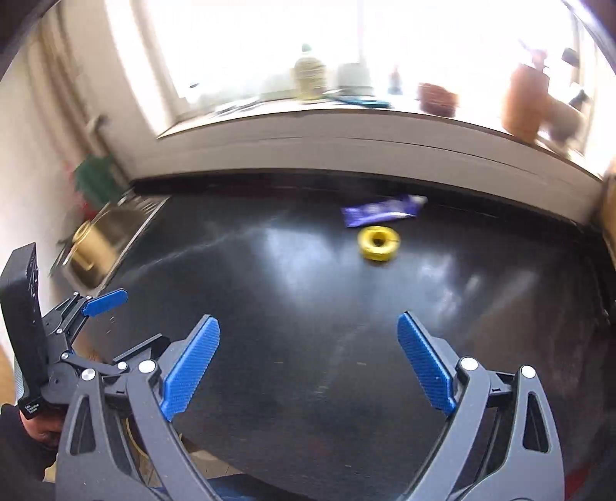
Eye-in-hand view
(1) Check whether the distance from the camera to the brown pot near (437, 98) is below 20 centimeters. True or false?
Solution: False
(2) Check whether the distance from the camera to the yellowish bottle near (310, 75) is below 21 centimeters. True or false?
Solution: False
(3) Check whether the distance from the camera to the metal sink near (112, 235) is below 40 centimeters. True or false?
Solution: False
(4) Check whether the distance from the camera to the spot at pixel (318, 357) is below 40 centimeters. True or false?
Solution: True
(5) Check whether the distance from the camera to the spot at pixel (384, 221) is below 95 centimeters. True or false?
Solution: True
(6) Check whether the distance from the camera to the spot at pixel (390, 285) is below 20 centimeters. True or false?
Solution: False
